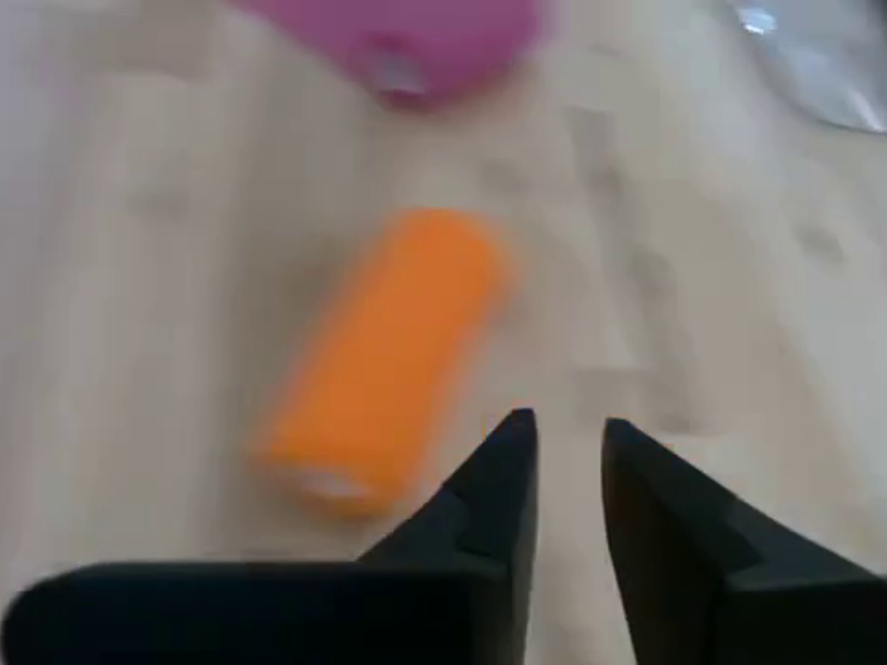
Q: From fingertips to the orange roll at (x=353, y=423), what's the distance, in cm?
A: Close to 8.3 cm.
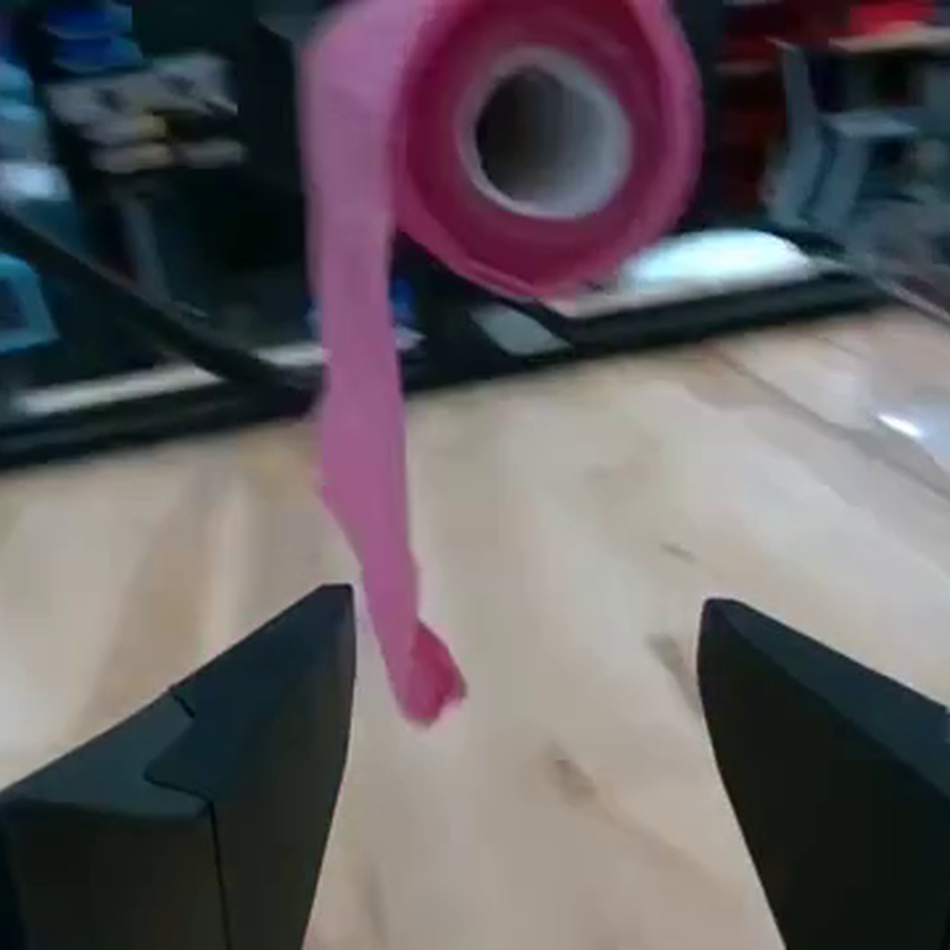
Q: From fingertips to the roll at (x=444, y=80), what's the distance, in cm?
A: Close to 6.8 cm.
